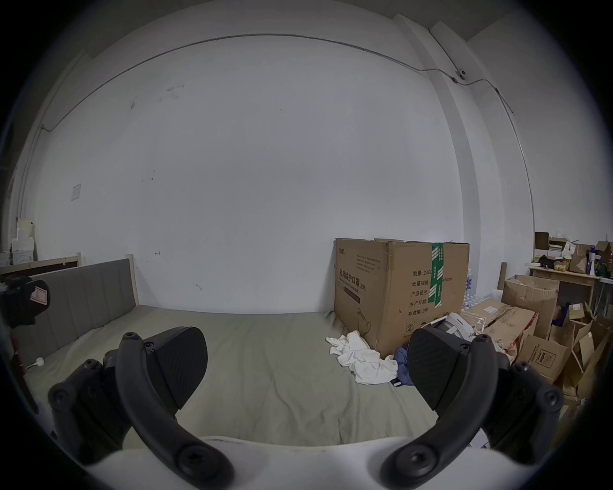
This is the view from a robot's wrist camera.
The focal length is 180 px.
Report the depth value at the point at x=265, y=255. About 1135 millimeters.
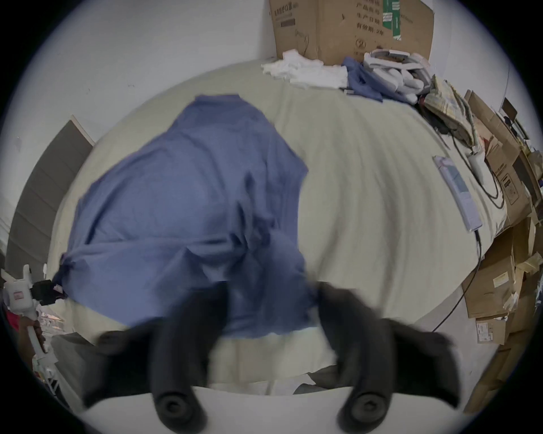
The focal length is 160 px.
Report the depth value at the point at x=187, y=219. About 212 millimeters.
